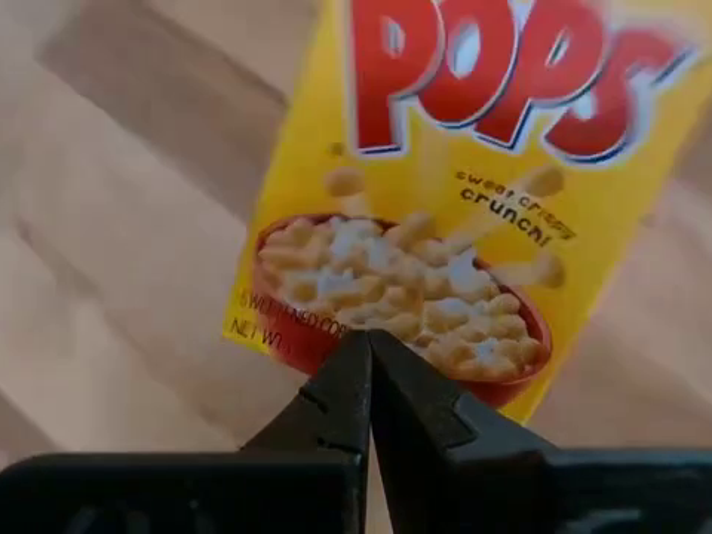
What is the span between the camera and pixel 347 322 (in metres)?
0.104

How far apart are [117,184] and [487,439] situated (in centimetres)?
13.6

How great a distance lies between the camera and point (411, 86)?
98 millimetres

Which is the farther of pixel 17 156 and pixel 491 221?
pixel 17 156

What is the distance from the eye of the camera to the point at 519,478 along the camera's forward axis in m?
0.040

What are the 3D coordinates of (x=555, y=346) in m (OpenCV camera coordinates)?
(0.042, 0.017, 0.104)

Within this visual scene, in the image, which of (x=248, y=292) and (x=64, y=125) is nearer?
(x=248, y=292)

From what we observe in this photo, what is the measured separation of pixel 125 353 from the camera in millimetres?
140

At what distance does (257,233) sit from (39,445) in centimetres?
9.7

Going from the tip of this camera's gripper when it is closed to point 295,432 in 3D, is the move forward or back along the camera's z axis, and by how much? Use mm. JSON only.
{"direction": "back", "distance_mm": 48}

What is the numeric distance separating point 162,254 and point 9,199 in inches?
2.14

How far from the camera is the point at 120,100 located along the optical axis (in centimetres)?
15.3

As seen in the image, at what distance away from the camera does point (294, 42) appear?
0.520 feet

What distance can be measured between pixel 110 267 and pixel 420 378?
109mm

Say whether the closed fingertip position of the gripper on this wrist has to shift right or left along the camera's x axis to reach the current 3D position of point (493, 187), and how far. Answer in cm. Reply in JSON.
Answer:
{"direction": "right", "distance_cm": 2.4}

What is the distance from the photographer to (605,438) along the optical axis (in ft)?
0.466

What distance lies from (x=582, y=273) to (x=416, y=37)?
5.9 cm

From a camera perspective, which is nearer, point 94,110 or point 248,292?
point 248,292

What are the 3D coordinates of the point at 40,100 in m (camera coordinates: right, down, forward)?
(-0.105, -0.056, 0.153)

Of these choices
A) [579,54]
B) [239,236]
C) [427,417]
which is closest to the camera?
[427,417]

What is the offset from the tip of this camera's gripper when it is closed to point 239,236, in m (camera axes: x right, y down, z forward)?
(-0.040, -0.028, 0.037)

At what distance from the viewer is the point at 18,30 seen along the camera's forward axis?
0.514 ft

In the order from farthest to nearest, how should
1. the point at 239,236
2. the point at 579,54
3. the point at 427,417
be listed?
the point at 239,236 → the point at 579,54 → the point at 427,417

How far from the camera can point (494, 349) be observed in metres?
0.103

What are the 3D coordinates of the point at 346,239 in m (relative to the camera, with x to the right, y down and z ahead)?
(-0.002, -0.006, 0.104)

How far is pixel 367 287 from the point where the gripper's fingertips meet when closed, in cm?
1.5

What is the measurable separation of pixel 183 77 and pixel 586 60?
0.120m
